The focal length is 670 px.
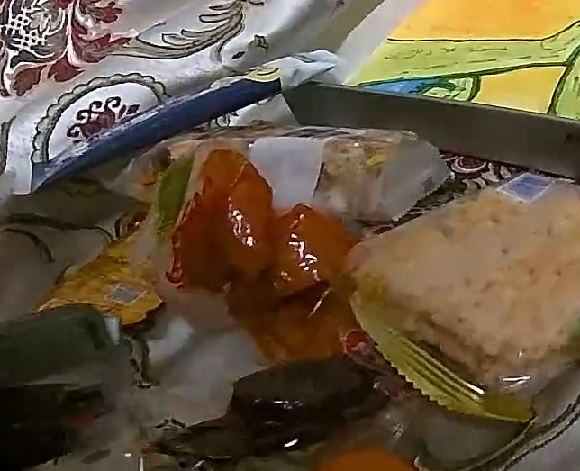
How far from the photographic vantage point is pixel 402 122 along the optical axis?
1.004 ft

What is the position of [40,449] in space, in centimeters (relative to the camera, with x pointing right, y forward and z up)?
(-7.3, 17.8, -5.9)

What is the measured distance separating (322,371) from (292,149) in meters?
0.105

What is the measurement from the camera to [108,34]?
1.508ft

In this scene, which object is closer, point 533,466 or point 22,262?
point 533,466

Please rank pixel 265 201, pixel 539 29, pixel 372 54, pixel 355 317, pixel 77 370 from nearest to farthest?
pixel 77 370, pixel 355 317, pixel 265 201, pixel 539 29, pixel 372 54

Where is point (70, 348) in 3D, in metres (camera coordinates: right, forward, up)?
(-0.060, 0.174, -0.029)

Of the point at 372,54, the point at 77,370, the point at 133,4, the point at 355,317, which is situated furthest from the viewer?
the point at 133,4

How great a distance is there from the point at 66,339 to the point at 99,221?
0.171 meters

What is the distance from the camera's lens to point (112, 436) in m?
0.183

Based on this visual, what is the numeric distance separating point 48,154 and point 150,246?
0.103 metres

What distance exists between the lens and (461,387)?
0.547 ft

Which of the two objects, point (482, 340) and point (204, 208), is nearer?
point (482, 340)

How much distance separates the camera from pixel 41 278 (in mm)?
303

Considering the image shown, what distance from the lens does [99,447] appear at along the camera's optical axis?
18.0 centimetres

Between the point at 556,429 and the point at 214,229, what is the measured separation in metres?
0.129

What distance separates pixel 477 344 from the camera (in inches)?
6.76

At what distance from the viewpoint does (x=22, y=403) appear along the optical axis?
0.173 metres

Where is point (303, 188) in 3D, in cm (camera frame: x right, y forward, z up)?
(0.5, 25.9, 1.8)

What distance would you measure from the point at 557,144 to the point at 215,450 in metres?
0.176

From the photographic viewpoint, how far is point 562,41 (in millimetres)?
335

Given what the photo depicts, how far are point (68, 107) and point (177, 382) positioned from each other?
19.4 centimetres

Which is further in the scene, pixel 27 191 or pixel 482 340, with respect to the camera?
pixel 27 191
